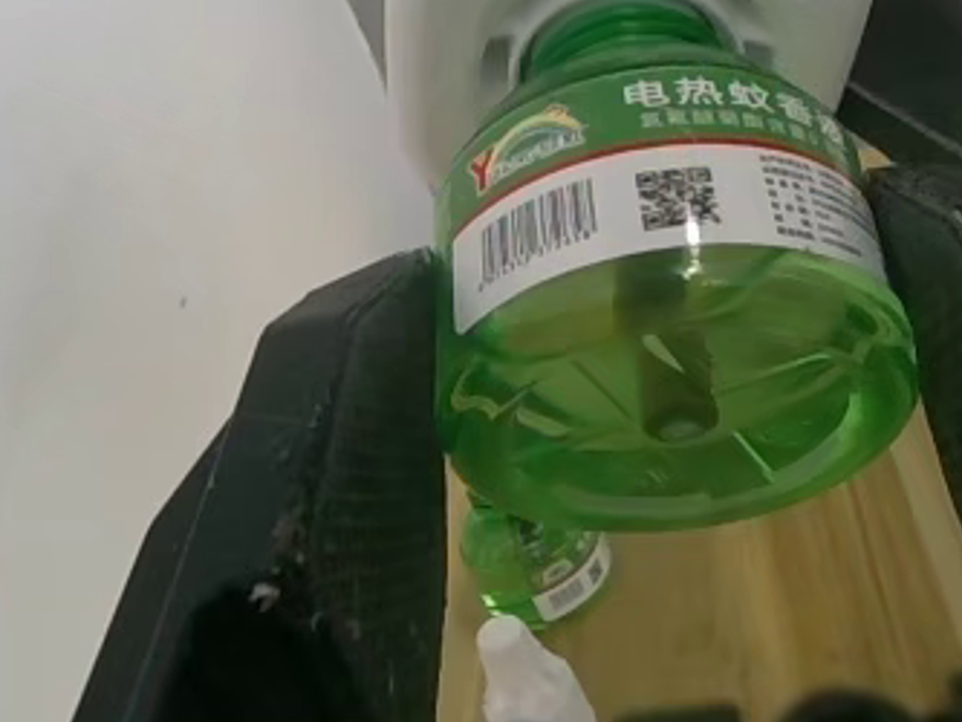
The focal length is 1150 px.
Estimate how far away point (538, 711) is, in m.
0.311
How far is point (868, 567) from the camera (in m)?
0.347
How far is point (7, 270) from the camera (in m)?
0.375
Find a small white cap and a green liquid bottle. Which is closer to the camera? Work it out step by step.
Small white cap: at (530, 688), depth: about 31.2 cm
Green liquid bottle: at (686, 281), depth: about 8.9 cm
Comparison: 8.9 < 31.2
Closer: green liquid bottle
